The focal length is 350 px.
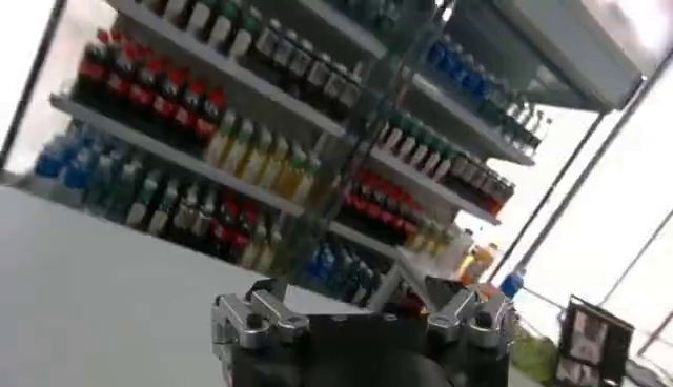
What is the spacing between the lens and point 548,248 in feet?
9.271

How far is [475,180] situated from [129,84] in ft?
4.821

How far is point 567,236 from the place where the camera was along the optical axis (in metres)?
2.760

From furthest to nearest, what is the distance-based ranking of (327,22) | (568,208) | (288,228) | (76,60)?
(568,208)
(288,228)
(327,22)
(76,60)

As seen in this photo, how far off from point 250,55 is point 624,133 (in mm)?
2744

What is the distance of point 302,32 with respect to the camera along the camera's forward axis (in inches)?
57.36

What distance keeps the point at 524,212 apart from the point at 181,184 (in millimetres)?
2110

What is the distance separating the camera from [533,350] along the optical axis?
2.951 feet

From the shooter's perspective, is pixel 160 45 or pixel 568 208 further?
pixel 568 208

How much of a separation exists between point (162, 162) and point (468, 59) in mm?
1339

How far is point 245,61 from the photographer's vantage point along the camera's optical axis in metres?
1.222

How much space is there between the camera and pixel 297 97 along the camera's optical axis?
132.4 centimetres

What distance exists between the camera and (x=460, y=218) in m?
2.114

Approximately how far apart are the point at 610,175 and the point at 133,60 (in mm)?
3111

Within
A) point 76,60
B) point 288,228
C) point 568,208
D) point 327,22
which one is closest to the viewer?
point 76,60

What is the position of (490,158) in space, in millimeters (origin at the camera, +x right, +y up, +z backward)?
(888, 231, -2009)

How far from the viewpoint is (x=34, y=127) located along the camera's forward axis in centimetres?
116.7

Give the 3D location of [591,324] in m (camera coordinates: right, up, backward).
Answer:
(0.677, -0.337, -0.918)

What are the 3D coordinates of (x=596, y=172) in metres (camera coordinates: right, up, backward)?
(1.957, 0.189, -2.597)

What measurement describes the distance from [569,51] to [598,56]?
0.543 ft

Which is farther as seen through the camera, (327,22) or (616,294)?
(616,294)

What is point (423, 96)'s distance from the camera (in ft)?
4.790

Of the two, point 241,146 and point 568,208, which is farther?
point 568,208
